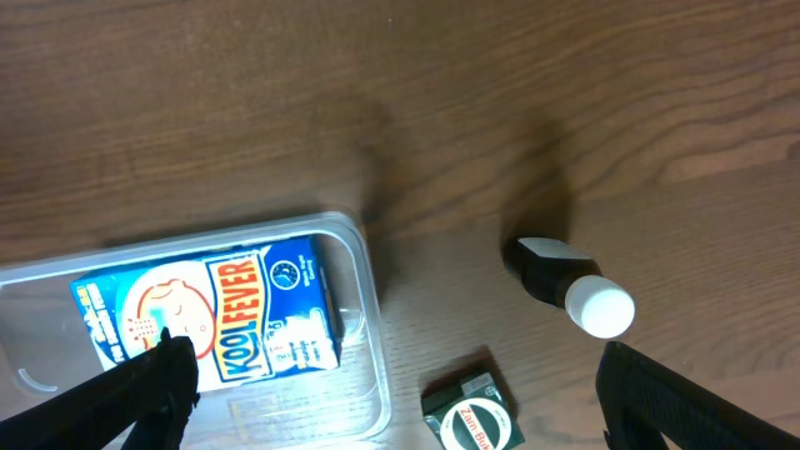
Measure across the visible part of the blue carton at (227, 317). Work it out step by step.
Physical span ≈ 17.6 cm
Edges: (93, 340), (327, 301)
Span in the image = √((327 − 93)² + (340 − 301)²) = 237 px
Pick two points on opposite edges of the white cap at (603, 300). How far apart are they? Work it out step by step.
Physical span ≈ 3.0 cm
Edges: (582, 328), (616, 285)
Span in the image = √((616 − 582)² + (328 − 285)²) = 55 px
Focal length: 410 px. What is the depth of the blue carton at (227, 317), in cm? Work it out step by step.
Depth = focal length × physical span ÷ span in the image = 410 × 17.6 ÷ 237 = 30.4 cm
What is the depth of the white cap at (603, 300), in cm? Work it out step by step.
Depth = focal length × physical span ÷ span in the image = 410 × 3.0 ÷ 55 = 22.4 cm
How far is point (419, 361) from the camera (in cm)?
34.1
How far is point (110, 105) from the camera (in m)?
0.297
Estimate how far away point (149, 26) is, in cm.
28.8
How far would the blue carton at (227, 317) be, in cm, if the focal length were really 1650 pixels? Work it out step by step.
Depth = focal length × physical span ÷ span in the image = 1650 × 17.6 ÷ 237 = 122.5 cm
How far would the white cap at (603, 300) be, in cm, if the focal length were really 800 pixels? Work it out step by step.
Depth = focal length × physical span ÷ span in the image = 800 × 3.0 ÷ 55 = 43.6 cm
